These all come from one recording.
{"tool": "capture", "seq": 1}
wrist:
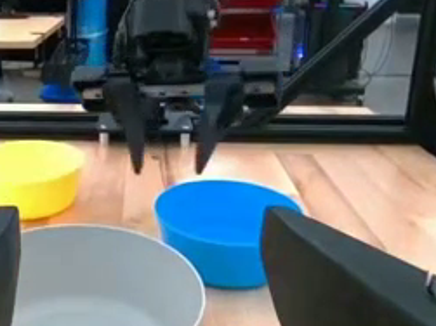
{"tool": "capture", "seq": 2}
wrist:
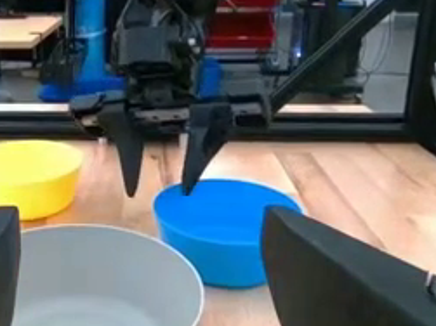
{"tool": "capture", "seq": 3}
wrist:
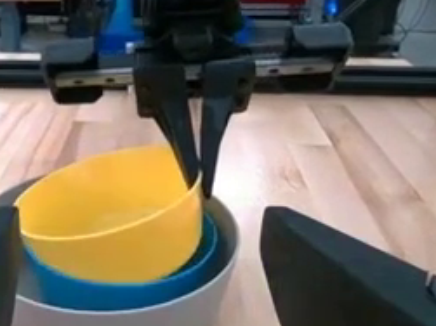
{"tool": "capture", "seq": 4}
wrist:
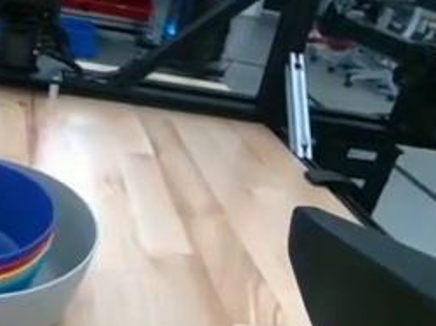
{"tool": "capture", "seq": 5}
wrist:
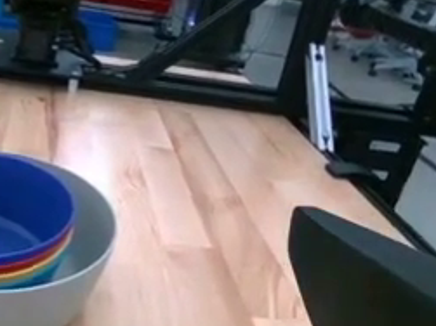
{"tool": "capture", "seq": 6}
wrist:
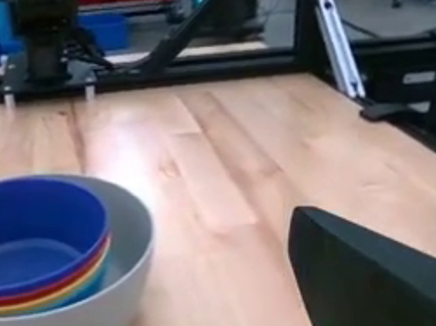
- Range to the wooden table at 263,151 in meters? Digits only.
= 0.59
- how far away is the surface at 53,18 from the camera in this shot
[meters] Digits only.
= 0.69
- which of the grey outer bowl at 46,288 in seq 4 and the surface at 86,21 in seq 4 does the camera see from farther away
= surface at 86,21 in seq 4
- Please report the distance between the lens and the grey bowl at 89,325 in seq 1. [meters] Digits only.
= 0.38
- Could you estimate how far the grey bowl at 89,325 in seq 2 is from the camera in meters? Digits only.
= 0.38
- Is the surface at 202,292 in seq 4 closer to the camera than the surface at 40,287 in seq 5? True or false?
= False
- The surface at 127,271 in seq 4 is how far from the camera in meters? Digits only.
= 0.41
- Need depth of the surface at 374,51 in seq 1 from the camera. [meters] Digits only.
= 3.88
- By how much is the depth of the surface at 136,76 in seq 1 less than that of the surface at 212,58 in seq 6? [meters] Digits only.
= 0.31
